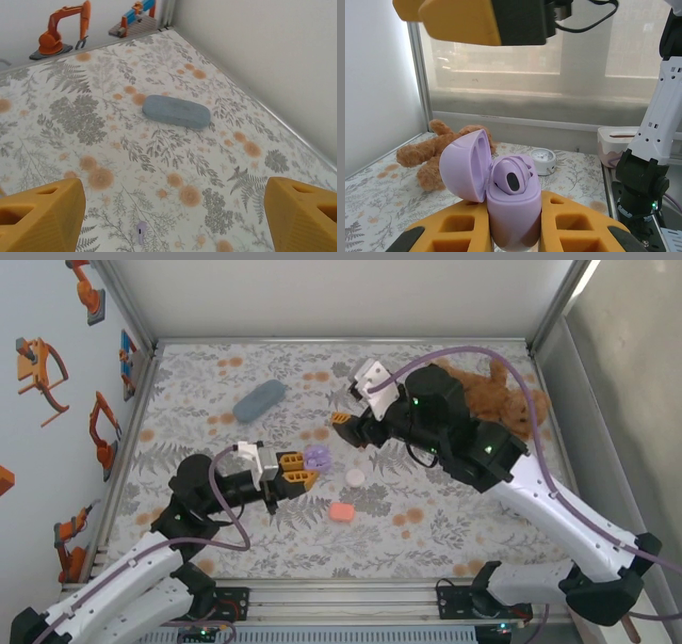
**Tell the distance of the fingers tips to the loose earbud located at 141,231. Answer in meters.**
0.382

